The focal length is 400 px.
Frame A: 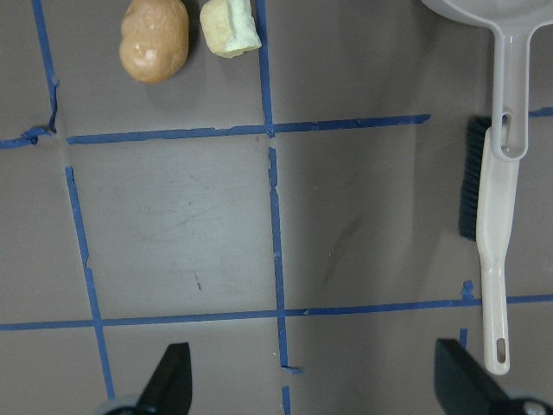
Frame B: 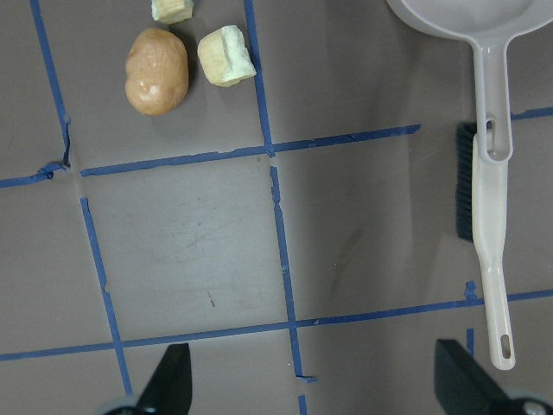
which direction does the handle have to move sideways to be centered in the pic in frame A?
left

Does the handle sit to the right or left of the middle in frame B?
right

